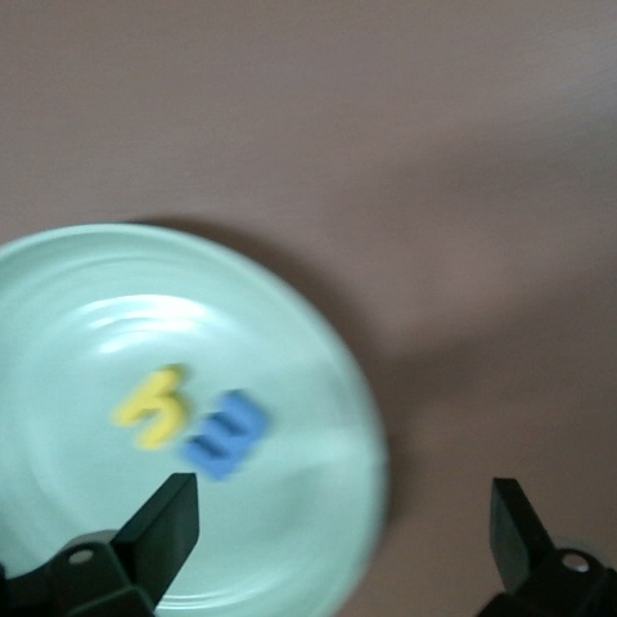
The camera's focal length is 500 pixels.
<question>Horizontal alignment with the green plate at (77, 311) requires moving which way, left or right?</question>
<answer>Left</answer>
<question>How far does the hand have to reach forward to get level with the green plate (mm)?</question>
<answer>~50 mm</answer>
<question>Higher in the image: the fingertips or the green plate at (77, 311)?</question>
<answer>The green plate at (77, 311)</answer>
